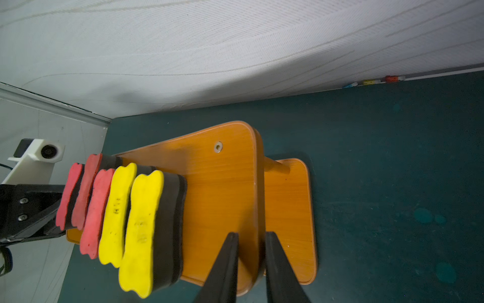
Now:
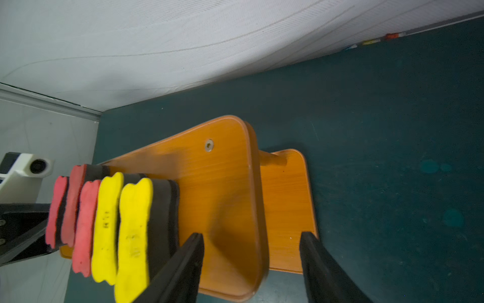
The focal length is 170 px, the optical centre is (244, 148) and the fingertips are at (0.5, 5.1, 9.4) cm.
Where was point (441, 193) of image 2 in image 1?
[435, 245]
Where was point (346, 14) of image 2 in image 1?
[347, 57]
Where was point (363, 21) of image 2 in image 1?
[364, 64]
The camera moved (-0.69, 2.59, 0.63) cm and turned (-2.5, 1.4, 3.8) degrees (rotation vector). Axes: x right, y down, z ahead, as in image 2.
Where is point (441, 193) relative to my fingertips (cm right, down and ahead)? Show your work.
Same point in image 1: (435, 245)
Lens distortion: small, but non-square pixels can throw off triangulation
Depth ~ 15.7 cm
Right of the camera ~ 18.2 cm
Down from the camera ~ 3.9 cm
From the fingertips = (right, down, depth) - fingertips = (18.2, 3.9, 15.7) - (0.5, 5.1, 9.4) = (17.7, -1.2, 6.3) cm
Would the fingertips close on that exact spot? no
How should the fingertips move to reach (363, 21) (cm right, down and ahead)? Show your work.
Same point in image 1: (364, 64)
Lens distortion: small, but non-square pixels can throw off triangulation
Depth ~ 20.5 cm
Right of the camera ~ 14.4 cm
Down from the camera ~ -14.3 cm
From the fingertips = (right, down, depth) - fingertips = (14.4, -14.3, 20.5) - (0.5, 5.1, 9.4) = (13.9, -19.4, 11.1) cm
Would the fingertips close on that exact spot? no
